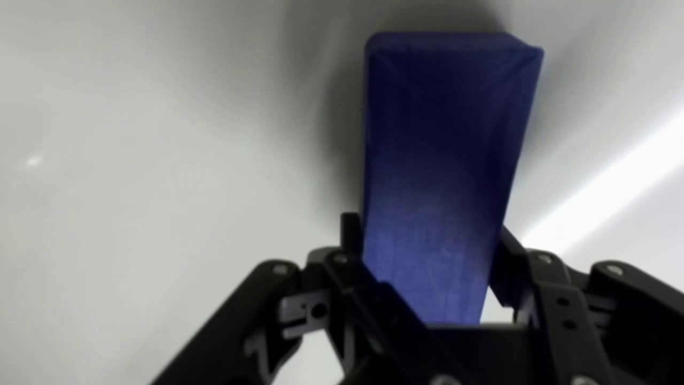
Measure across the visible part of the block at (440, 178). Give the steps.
Actual size: about 4.9 cm
Edges: (365, 176), (512, 180)
Size in pixels = sqrt((512 - 365)^2 + (180 - 176)^2) = 147 px
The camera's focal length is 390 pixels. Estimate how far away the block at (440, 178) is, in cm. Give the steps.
Depth = focal length * actual size / size in pixels = 390 * 4.9 / 147 = 13.0 cm
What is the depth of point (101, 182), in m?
0.183
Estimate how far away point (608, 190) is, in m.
0.173
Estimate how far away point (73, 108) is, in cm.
16.8
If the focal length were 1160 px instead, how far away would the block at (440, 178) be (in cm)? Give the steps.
Depth = focal length * actual size / size in pixels = 1160 * 4.9 / 147 = 38.7 cm
